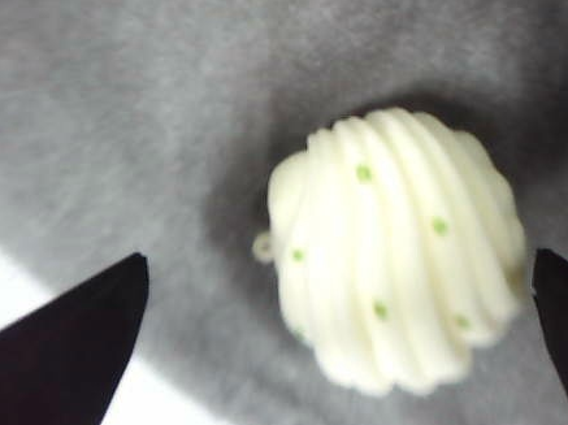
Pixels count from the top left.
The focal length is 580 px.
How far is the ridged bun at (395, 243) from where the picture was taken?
0.105 m

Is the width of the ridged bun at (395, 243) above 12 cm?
No

